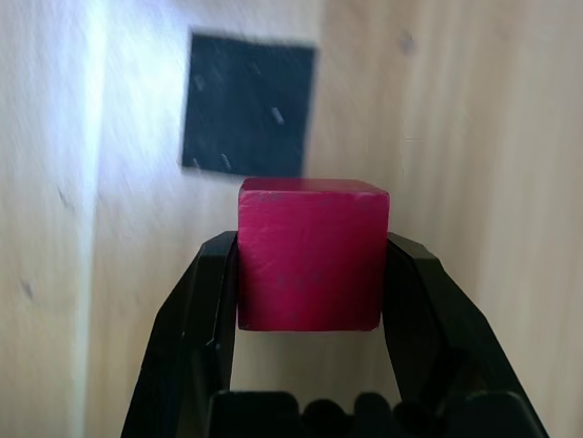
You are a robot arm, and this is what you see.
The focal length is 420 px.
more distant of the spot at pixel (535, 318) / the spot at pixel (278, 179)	spot at pixel (535, 318)
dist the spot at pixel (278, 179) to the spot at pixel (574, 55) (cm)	13.1
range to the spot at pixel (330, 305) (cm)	11.3
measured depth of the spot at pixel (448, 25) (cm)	16.5
